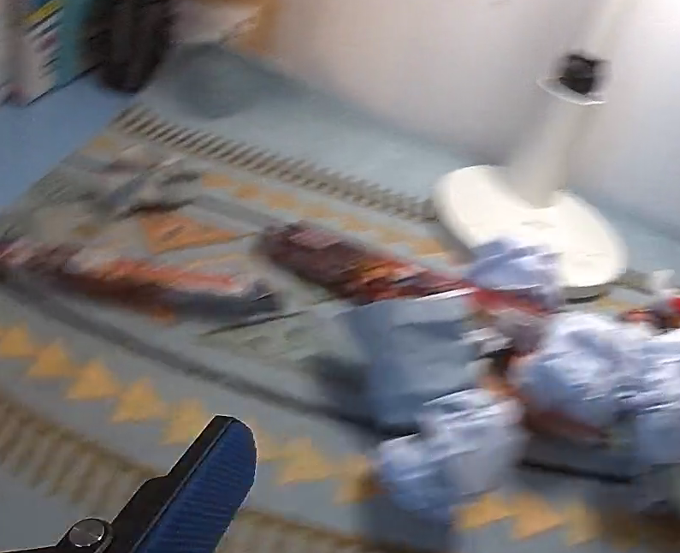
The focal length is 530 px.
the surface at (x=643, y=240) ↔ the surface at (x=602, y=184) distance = 6.9cm.
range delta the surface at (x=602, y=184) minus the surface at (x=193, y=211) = 11.8cm.
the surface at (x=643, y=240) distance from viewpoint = 43.7cm.
